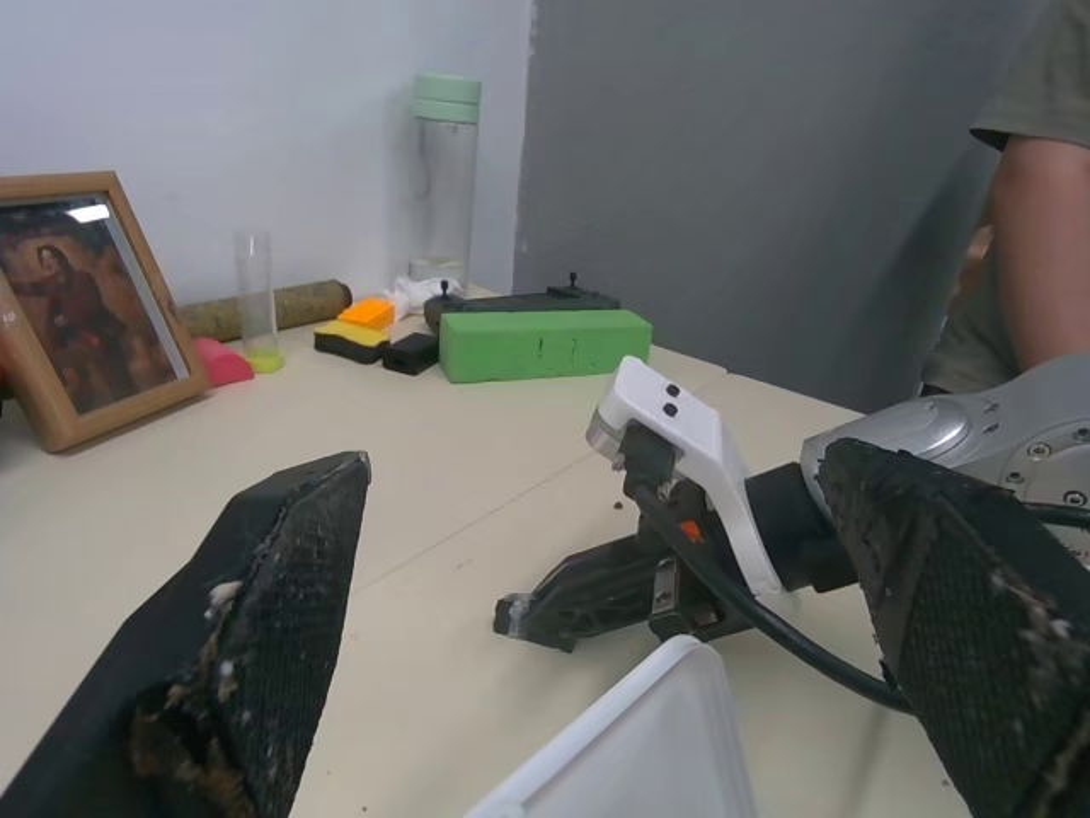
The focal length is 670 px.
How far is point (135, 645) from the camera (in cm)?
5.9
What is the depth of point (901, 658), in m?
0.081
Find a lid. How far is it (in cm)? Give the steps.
Position in the image: (445, 97)
Edge pixels: (415, 94), (479, 101)
Apparent size = √((479 − 415)² + (101 − 94)²) = 64 px
True size ≈ 6.6 cm
Depth = focal length × true size / apparent size = 670 × 6.6 / 64 = 69.1 cm
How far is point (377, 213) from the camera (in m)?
0.737
